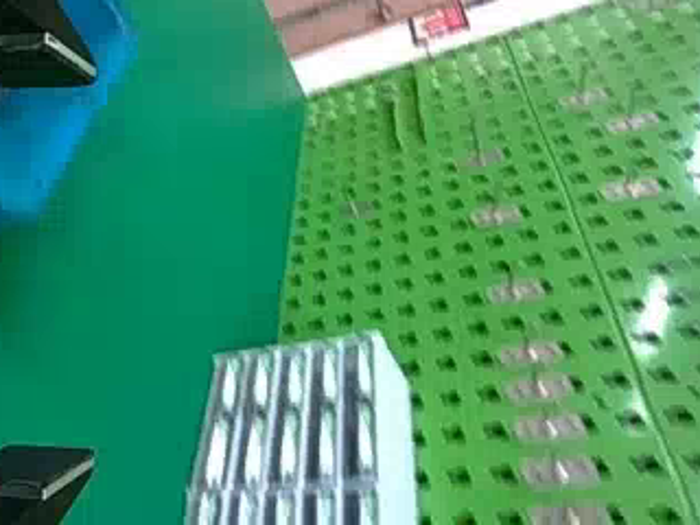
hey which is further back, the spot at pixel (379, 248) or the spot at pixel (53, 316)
Checking the spot at pixel (379, 248) against the spot at pixel (53, 316), the farther from the camera turns out to be the spot at pixel (379, 248).
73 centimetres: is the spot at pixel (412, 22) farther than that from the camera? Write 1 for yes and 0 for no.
1
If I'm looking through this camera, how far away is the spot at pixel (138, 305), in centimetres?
In this image, the depth of the spot at pixel (138, 305) is roughly 48.5 centimetres.
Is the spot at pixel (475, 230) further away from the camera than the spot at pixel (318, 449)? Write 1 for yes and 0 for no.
1
